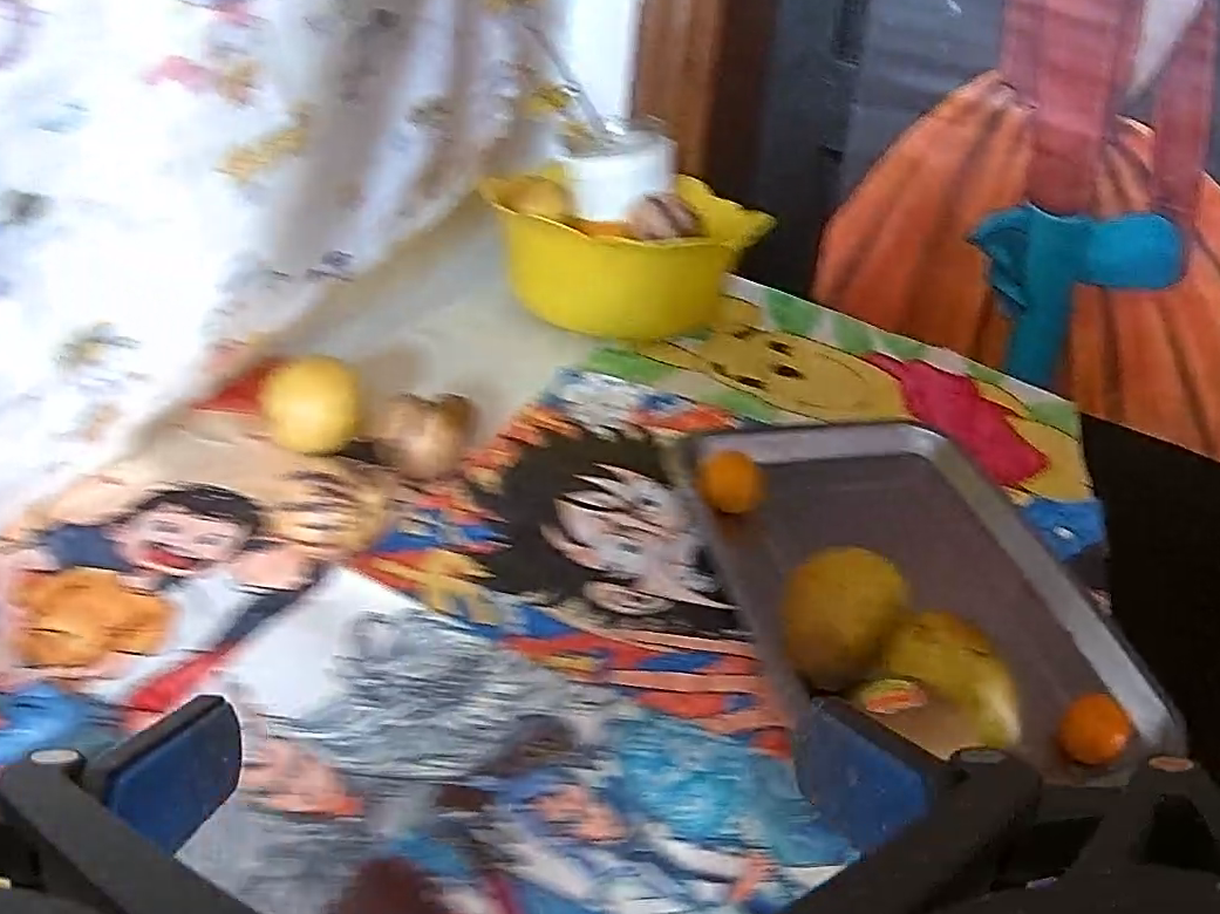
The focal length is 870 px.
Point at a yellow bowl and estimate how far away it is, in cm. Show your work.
Position in the image: (598, 285)
Edges: (506, 260), (739, 257)
Size in pixels = sqrt((739 - 506)**2 + (260 - 257)**2) = 233 px
True size ~ 17.4 cm
Distance = focal length * true size / size in pixels = 870 * 17.4 / 233 = 65.0 cm
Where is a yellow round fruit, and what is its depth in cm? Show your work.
Position in the image: (311, 396)
Edges: (260, 405), (359, 405)
Size in pixels = 359 - 260 = 99 px
True size ~ 5.6 cm
Distance = focal length * true size / size in pixels = 870 * 5.6 / 99 = 49.2 cm
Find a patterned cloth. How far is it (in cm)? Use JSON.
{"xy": [12, 42], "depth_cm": 26.1}
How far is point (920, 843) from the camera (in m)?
0.077
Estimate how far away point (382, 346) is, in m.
0.625
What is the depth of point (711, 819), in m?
0.308
